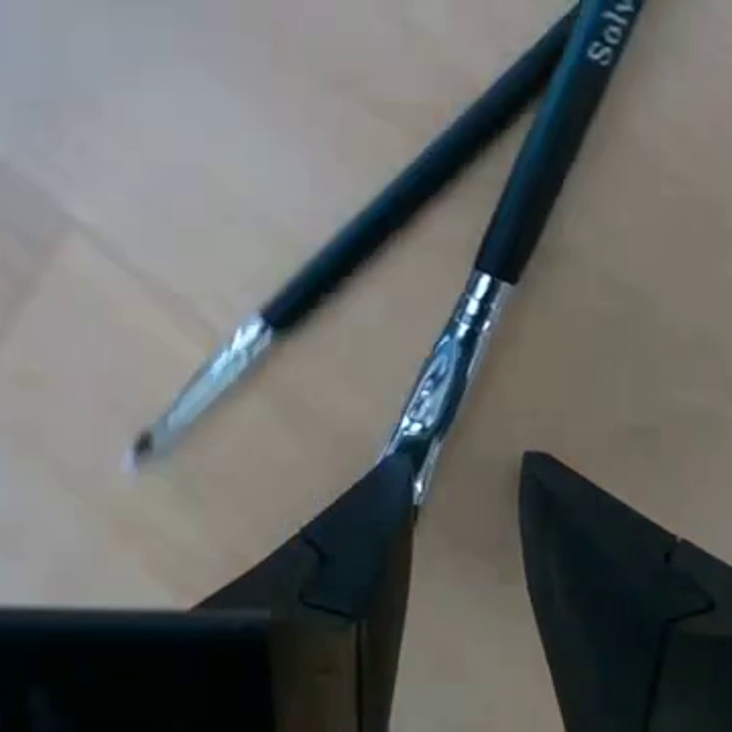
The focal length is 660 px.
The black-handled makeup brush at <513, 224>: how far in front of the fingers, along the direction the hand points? Projected onto the approach axis, the distance from the fingertips to the black-handled makeup brush at <513, 224> comes to 19 mm.
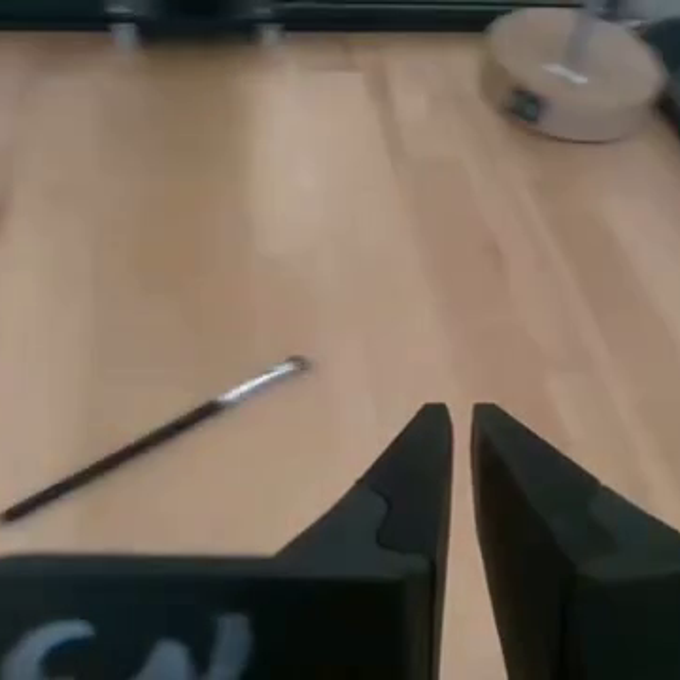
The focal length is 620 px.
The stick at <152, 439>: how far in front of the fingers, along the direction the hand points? Projected onto the approach axis, the distance from the fingertips to the stick at <152, 439> comes to 154 mm.
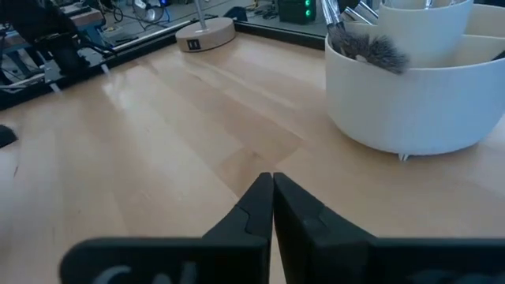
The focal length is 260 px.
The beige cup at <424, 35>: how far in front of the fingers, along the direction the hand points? Projected onto the approach axis, the distance from the fingertips to the beige cup at <424, 35> comes to 79 mm.
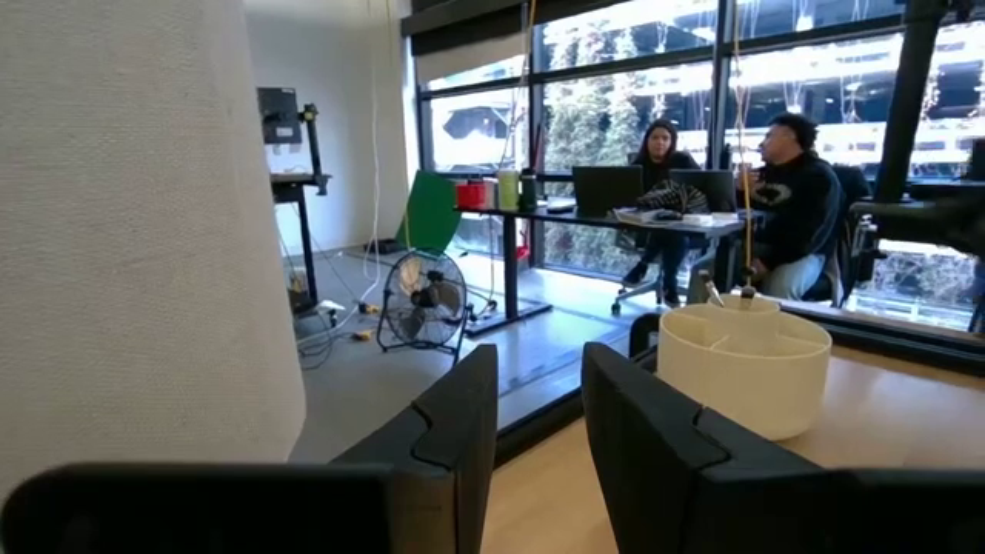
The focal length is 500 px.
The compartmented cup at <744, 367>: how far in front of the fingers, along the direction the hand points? Projected onto the approach axis, the distance from the fingertips to the compartmented cup at <744, 367> comes to 272 mm.
